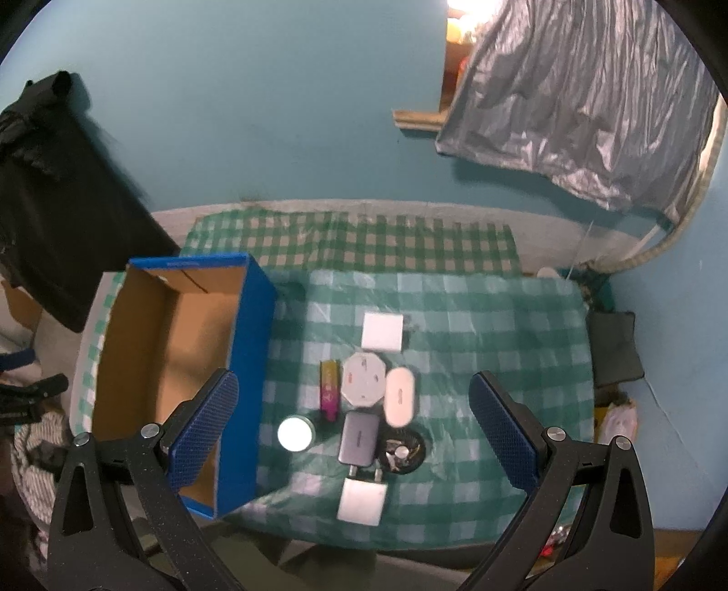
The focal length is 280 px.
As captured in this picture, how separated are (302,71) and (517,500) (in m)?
0.861

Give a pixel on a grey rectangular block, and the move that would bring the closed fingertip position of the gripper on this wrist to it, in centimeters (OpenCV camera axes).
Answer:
[359,440], offset (0.6, 12.8, 15.7)

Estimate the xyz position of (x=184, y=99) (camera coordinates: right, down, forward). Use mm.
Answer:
(-439, -507, 499)

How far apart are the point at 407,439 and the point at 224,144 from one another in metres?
0.822

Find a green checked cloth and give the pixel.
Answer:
[477,318]

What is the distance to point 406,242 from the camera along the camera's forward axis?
83.1 cm

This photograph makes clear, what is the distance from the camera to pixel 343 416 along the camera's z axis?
33.3 centimetres

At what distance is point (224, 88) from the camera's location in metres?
0.490

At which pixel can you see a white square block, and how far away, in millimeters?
(383, 333), 350 millimeters

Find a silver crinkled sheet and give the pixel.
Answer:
(591,104)

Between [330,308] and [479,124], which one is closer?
[330,308]

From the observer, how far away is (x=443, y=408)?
0.326 meters

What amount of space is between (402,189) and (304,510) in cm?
80.4

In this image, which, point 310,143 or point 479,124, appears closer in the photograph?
point 479,124

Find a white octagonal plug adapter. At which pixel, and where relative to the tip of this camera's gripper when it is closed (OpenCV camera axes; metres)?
[363, 381], offset (0.012, 0.070, 0.203)

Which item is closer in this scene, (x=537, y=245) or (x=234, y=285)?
(x=234, y=285)

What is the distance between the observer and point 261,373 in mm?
354

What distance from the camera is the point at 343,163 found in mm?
720

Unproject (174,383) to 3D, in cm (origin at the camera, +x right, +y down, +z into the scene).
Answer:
(-27.8, 14.0, 36.0)

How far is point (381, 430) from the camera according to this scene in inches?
12.09

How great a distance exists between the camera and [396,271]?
0.803 meters

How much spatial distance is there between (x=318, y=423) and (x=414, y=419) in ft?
0.399

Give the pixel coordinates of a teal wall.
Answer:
[273, 113]
